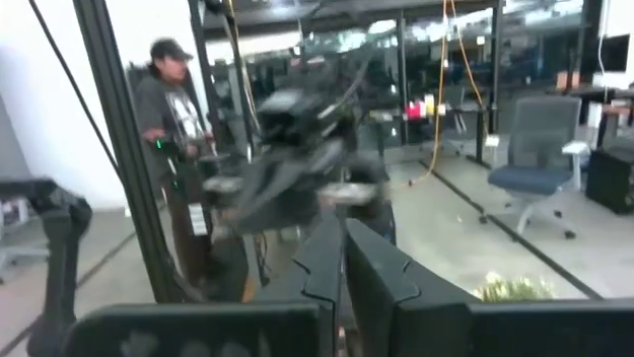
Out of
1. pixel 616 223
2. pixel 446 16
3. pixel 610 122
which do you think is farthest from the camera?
pixel 446 16

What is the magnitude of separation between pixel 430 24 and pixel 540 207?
2769 mm

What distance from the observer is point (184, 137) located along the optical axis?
1.925m

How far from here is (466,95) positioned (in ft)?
14.533

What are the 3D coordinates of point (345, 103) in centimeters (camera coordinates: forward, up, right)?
(36.5, 8.3, 3.1)

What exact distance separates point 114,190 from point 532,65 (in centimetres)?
544.9

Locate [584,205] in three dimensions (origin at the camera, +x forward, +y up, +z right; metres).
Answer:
(3.003, -0.247, 2.460)

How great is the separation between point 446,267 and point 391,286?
256.6cm

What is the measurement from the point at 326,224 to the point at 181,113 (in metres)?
2.104

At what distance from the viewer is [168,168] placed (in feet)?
5.749

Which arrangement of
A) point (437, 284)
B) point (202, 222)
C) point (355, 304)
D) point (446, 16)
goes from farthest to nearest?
point (446, 16), point (202, 222), point (355, 304), point (437, 284)

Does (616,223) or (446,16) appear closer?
(616,223)

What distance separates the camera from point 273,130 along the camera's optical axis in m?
0.320

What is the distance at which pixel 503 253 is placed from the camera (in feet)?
8.058

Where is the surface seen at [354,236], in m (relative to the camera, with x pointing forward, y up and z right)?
(0.091, -0.016, 0.010)

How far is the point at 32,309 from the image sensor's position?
2.520m

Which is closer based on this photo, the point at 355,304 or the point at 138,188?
the point at 355,304

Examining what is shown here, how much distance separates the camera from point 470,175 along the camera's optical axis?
13.043 ft

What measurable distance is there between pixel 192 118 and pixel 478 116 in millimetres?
3707

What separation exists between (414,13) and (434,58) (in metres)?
0.657

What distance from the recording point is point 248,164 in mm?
304

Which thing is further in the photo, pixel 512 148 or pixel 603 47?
pixel 603 47

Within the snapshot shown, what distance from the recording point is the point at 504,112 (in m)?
4.250
